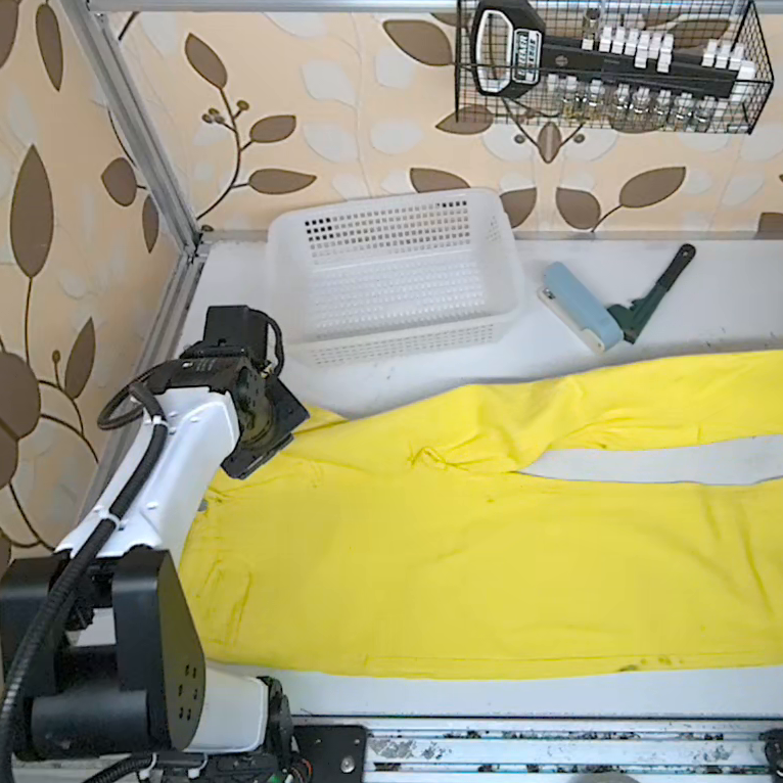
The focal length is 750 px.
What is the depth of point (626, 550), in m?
0.905
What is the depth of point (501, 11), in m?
0.826
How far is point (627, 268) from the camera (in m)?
1.189
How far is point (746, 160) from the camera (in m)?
1.154
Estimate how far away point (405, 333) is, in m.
1.012
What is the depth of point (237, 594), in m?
0.860
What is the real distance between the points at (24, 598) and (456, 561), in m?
0.540
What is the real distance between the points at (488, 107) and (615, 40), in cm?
31.1
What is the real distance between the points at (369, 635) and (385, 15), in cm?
75.4
